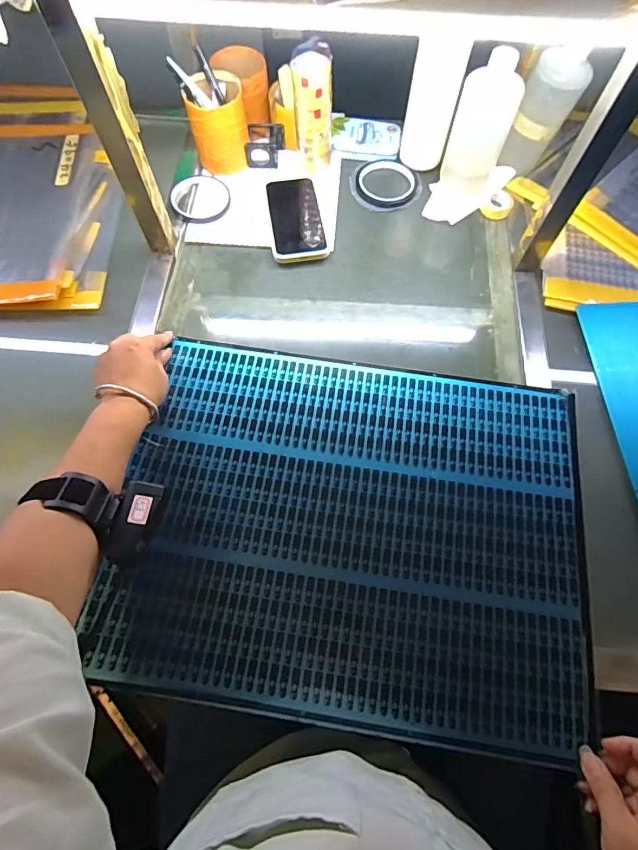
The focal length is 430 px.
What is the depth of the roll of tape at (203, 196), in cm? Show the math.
Opposite edges: (169, 198), (231, 198)
Actual size ≈ 9.1 cm
Size in pixels = 231 - 169 = 62 px
Distance from the camera = focal length * actual size / size in pixels = 430 * 9.1 / 62 = 63.1 cm
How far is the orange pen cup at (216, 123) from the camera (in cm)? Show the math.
Opposite edges: (215, 71), (233, 174)
Actual size ≈ 15.2 cm
Size in pixels = sqrt((233 - 215)^2 + (174 - 71)^2) = 105 px
Distance from the camera = focal length * actual size / size in pixels = 430 * 15.2 / 105 = 62.2 cm
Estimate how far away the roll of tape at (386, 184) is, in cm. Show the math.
Opposite edges: (354, 184), (418, 184)
Actual size ≈ 9.7 cm
Size in pixels = 418 - 354 = 64 px
Distance from the camera = focal length * actual size / size in pixels = 430 * 9.7 / 64 = 65.2 cm
